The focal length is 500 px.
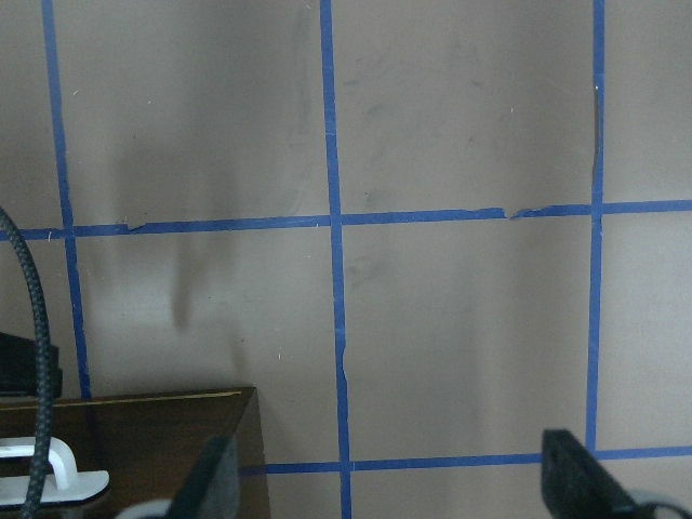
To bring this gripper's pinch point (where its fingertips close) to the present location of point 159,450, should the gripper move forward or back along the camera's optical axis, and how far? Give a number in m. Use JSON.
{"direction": "forward", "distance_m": 0.215}

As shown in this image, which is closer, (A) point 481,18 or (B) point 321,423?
(A) point 481,18

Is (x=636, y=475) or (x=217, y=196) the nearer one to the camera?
(x=217, y=196)

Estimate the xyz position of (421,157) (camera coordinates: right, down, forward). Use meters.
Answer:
(0.066, -0.094, 0.451)

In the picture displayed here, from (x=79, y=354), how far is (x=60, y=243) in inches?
4.15

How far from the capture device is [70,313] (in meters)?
0.469

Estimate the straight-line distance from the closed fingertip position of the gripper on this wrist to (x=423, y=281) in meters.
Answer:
0.314

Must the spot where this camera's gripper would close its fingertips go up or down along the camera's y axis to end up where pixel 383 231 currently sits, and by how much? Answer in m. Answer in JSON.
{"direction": "up", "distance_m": 0.085}

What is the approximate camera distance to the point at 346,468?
490 mm

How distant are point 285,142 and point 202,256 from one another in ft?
0.426

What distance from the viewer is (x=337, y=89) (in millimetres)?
443

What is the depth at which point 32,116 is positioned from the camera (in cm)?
44.6

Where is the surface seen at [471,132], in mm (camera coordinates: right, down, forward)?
(111, -115, 448)

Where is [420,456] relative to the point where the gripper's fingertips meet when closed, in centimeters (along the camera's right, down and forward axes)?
(5.9, 13.3, 32.9)

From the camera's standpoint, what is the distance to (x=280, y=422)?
484mm

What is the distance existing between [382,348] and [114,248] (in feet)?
0.871

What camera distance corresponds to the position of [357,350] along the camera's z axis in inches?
18.69

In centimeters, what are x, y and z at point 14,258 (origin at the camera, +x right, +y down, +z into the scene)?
(-30.8, -0.2, 46.2)

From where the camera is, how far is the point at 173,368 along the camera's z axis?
0.476 meters

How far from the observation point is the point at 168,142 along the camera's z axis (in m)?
0.449

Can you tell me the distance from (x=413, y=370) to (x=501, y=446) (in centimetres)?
11.6

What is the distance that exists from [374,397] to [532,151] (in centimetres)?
27.0

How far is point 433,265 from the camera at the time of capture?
18.27 inches

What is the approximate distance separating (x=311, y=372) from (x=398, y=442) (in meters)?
0.109

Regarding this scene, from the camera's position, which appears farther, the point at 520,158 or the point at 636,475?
the point at 636,475
